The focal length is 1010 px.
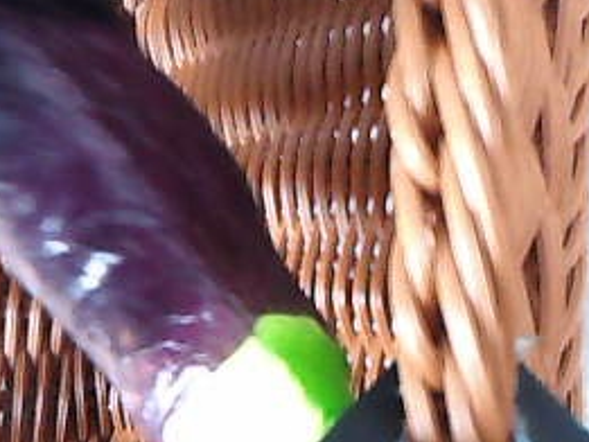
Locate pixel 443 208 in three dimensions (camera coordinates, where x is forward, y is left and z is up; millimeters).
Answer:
(111, -16, 1)

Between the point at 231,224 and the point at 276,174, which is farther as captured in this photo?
the point at 276,174

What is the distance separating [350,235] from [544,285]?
0.080 metres

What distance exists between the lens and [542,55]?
0.452 ft

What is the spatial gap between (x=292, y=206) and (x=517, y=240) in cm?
12.7

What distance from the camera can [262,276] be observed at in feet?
0.552

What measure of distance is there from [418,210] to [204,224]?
0.205 feet

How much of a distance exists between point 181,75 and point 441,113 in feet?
0.573

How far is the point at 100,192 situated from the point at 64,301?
18 millimetres

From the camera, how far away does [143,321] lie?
164 millimetres

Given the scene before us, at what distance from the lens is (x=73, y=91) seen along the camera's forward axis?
17.3 centimetres

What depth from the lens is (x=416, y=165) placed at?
11.3cm

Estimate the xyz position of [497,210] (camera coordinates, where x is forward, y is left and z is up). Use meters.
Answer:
(0.109, -0.022, 0.001)

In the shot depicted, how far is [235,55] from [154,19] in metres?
0.036

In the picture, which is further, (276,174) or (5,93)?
(276,174)

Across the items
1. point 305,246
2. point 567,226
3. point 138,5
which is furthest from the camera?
point 138,5

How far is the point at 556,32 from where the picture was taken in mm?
155

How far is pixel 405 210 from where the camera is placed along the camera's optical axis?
4.49 inches

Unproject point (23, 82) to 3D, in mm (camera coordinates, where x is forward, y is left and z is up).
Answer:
(174, 43, 23)

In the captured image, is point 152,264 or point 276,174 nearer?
point 152,264

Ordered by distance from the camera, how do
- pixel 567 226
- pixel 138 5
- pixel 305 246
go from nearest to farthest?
pixel 567 226, pixel 305 246, pixel 138 5

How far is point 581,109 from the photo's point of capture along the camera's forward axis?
0.163m

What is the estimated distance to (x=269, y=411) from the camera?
15.7cm
